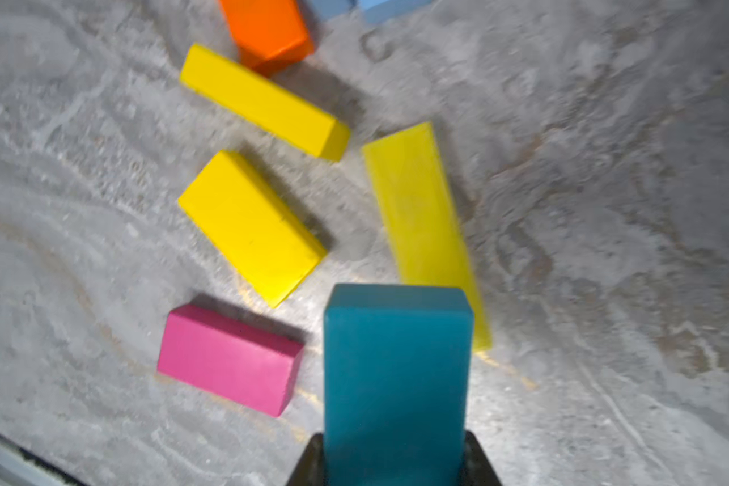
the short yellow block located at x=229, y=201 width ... 32 mm
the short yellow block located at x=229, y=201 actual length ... 60 mm
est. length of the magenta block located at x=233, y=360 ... 62 mm
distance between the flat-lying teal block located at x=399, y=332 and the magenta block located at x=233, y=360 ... 122 mm
